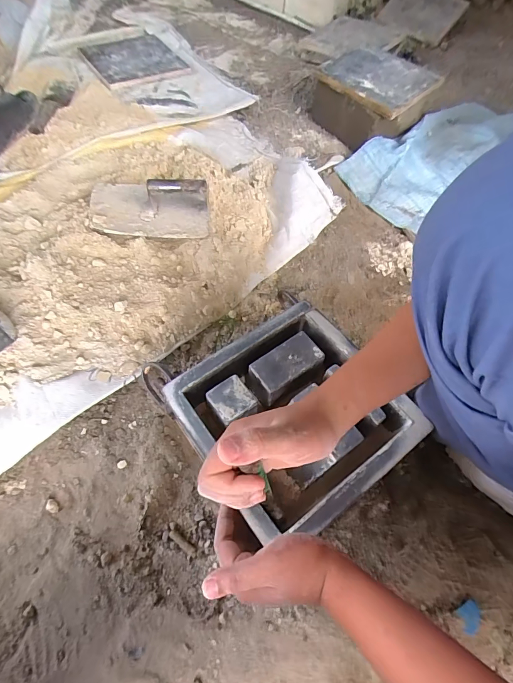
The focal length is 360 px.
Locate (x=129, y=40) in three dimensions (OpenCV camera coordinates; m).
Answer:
(-0.359, -0.852, 1.015)

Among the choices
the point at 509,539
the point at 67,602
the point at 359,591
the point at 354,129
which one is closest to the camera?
the point at 359,591

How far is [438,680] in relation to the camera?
23.9cm

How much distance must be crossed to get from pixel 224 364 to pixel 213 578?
23.7cm

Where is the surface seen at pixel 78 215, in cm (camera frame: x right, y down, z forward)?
(-33.0, -23.2, 66.3)

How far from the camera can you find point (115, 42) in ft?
3.338

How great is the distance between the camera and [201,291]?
0.640m

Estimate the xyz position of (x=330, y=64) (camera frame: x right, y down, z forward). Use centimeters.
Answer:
(18.0, -67.3, 87.1)

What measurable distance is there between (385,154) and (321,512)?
83.4 centimetres

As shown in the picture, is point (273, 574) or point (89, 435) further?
point (89, 435)

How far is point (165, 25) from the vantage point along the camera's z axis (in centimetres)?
107.6

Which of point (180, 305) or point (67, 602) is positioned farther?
point (180, 305)

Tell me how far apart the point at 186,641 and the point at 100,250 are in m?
0.603

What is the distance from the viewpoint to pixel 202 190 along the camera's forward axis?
2.118 ft

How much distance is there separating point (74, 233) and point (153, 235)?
138mm

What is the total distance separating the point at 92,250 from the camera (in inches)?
25.45

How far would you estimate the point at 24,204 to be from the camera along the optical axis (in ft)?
2.242

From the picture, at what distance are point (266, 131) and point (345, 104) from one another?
201 mm

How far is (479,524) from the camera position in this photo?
49.6 cm

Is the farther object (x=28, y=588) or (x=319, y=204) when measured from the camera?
(x=319, y=204)

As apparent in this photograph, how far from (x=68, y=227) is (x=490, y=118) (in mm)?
1128

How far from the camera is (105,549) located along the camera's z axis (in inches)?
18.22

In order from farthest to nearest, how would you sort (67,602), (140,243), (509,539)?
(140,243), (509,539), (67,602)
